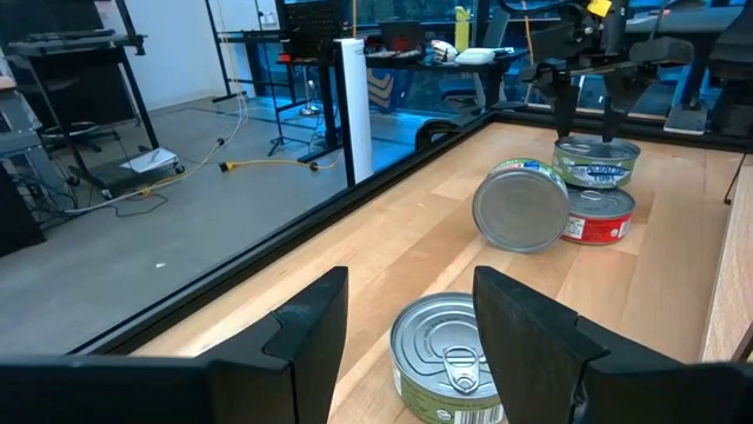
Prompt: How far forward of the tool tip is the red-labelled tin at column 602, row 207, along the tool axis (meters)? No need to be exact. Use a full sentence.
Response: Along where the gripper points, the separation between its tips and the red-labelled tin at column 602, row 207 is 0.25 meters.

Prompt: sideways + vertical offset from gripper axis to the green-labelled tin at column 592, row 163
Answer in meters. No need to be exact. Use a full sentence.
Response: The in-plane displacement from the gripper axis to the green-labelled tin at column 592, row 163 amounts to 0.21 meters to the right and 0.03 meters down.

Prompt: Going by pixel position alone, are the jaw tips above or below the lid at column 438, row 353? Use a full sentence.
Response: In the frame, the jaw tips are above the lid at column 438, row 353.

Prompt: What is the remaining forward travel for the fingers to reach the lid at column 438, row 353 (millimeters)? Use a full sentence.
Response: The fingertips would come level with the lid at column 438, row 353 after a forward move of 91 millimeters.

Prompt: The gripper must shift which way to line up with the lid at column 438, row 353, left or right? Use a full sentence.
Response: In this image, the lid at column 438, row 353 sits on the gripper's right.

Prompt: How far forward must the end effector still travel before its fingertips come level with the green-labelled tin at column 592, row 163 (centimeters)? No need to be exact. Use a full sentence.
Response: Measured along the approach axis, the fingertips are short of the green-labelled tin at column 592, row 163 by 30 centimeters.

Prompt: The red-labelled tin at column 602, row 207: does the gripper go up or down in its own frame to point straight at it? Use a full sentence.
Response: In the end effector's frame, pointing straight at the red-labelled tin at column 602, row 207 requires the gripper to move down.

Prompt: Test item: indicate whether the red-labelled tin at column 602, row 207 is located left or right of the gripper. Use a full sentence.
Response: In the photo, the red-labelled tin at column 602, row 207 is found to the right of the gripper.

